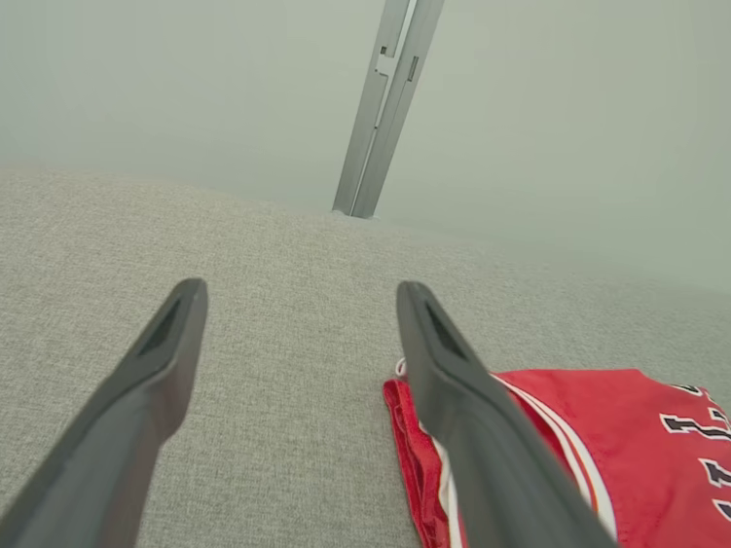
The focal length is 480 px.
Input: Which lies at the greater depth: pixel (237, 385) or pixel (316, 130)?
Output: Pixel (316, 130)
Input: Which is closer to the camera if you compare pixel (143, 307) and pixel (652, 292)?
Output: Pixel (143, 307)
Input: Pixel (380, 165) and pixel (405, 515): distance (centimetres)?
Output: 63.1 cm
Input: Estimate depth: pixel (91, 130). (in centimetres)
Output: 69.4 cm
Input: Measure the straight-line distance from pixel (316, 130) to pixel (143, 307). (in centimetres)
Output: 53.0 cm
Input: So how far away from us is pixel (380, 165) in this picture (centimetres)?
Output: 78.2 cm
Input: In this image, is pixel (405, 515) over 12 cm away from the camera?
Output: Yes
